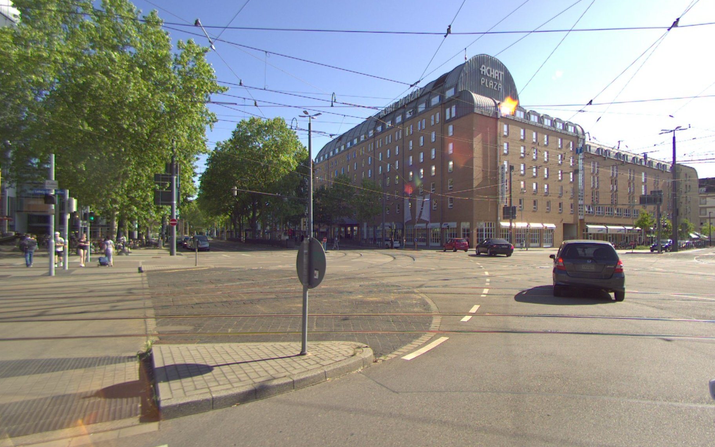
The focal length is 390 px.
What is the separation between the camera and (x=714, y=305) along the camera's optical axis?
8714 mm

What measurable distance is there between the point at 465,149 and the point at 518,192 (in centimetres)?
1244

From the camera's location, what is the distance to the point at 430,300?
9258 mm

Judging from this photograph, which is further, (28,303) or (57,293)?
(57,293)

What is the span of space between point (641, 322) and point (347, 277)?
8.66 meters

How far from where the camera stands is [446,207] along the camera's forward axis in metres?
61.9

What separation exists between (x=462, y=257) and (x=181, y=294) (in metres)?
20.4

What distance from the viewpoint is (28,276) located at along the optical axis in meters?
13.7

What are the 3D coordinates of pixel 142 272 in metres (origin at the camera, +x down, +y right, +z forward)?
(1.91, -8.81, 15.69)

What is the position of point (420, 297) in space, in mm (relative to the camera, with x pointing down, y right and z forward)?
(1790, 1593, 9654)

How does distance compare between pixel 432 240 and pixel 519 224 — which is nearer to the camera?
pixel 519 224

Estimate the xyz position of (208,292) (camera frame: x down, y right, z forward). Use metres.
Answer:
(1.79, -4.00, 10.33)

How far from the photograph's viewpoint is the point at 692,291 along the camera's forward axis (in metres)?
11.2

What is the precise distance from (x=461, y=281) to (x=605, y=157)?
271 feet

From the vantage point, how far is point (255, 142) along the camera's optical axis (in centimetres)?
5703

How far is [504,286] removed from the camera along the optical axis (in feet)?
39.5

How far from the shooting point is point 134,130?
33697 millimetres

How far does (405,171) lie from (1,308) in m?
67.2

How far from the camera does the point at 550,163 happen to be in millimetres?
68276

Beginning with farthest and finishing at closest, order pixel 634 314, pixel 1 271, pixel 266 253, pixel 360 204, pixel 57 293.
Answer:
pixel 360 204, pixel 266 253, pixel 1 271, pixel 57 293, pixel 634 314

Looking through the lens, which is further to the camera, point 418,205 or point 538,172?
point 538,172

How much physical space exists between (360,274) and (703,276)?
531 inches

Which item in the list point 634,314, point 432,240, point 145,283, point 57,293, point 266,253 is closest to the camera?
point 634,314
